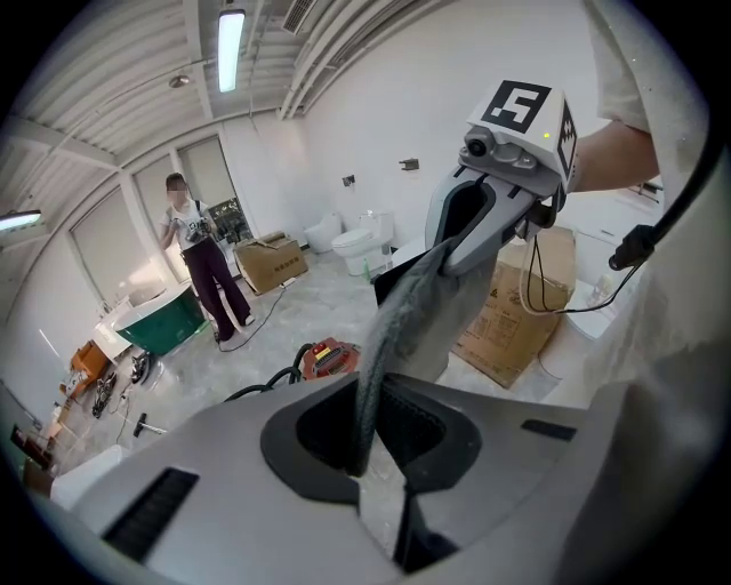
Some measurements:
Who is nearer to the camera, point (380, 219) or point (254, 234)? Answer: Point (380, 219).
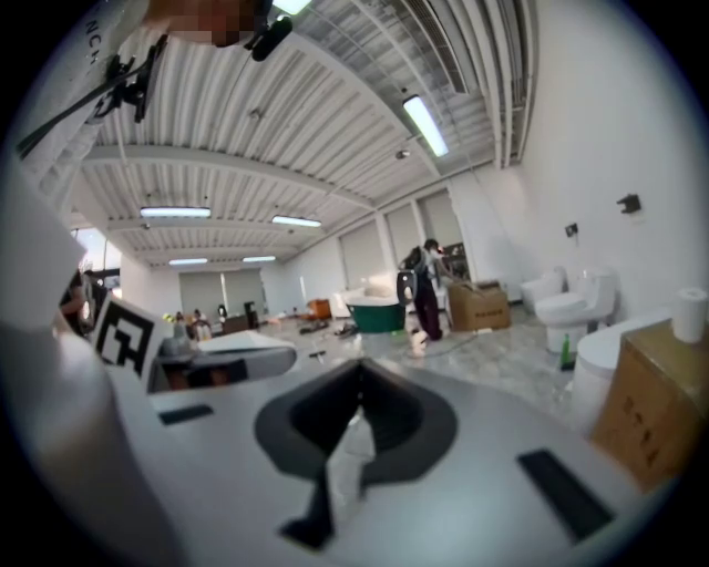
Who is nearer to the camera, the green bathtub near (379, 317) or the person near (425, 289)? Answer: The person.
